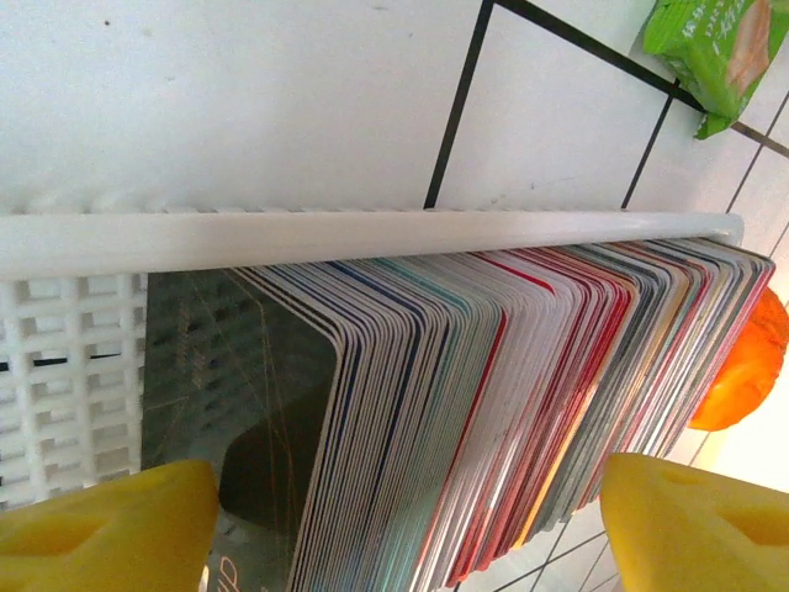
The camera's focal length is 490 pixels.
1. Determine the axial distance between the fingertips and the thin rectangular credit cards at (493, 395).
~0.007 m
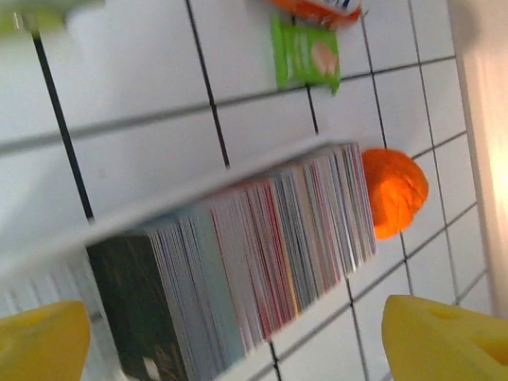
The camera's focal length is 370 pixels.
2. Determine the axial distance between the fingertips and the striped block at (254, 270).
~0.089 m
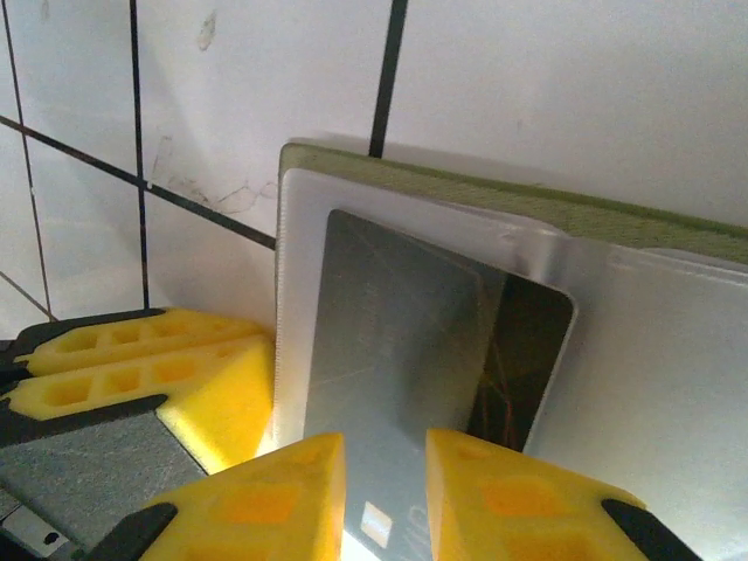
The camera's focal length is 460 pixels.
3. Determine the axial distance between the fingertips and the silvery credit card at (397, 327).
~0.017 m
